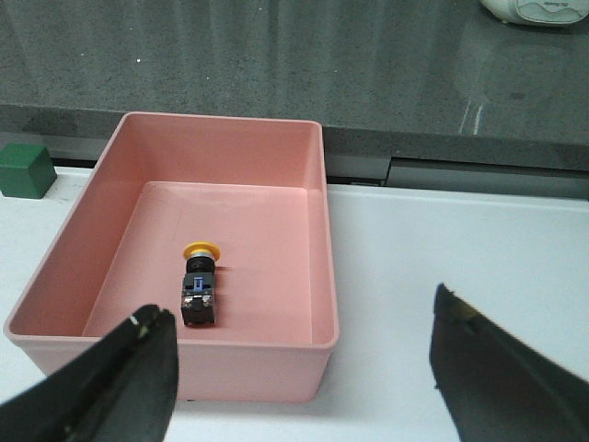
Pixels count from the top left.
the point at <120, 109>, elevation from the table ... 9.1 cm
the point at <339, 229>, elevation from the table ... 0.0 cm
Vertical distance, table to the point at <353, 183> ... 0.0 cm
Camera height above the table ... 38.3 cm
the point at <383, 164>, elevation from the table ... 3.8 cm
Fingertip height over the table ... 28.2 cm
